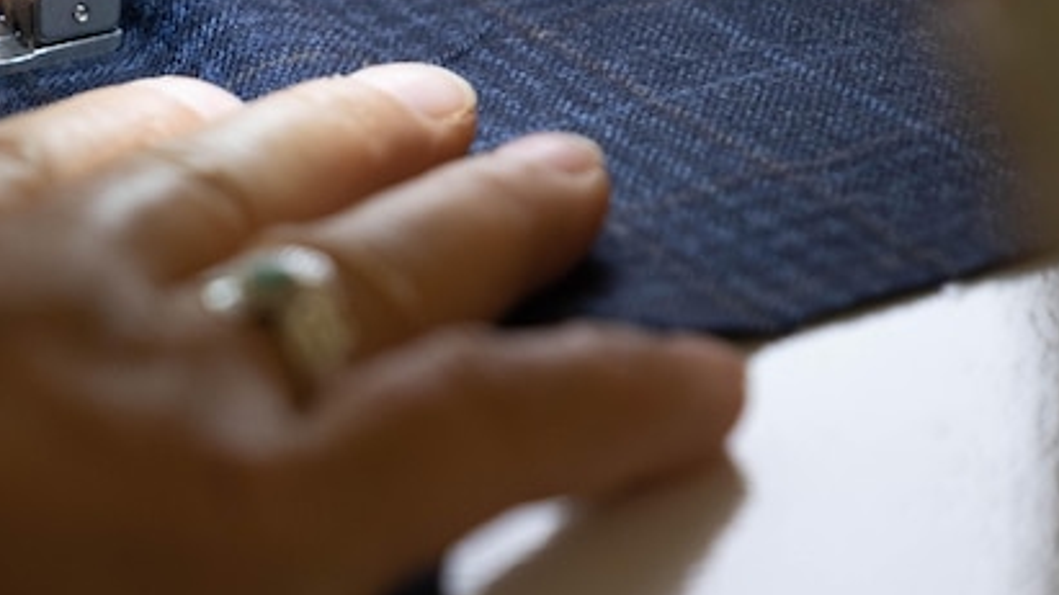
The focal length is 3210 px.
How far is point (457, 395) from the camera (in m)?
0.300
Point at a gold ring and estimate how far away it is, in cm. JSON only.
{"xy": [287, 307], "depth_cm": 30.8}
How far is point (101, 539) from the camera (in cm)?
28.1
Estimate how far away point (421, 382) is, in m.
0.300
